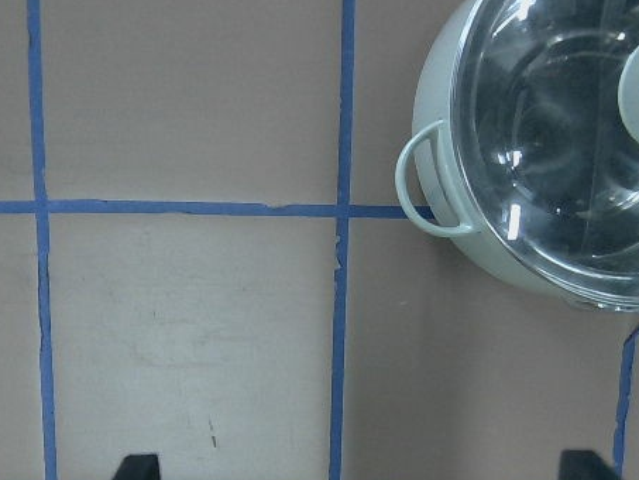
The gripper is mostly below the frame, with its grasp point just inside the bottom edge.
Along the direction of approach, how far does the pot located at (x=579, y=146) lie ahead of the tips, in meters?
I'd say 0.307 metres.

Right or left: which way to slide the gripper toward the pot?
The pot? right.

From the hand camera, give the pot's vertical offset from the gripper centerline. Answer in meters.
0.087 metres up in the wrist view.

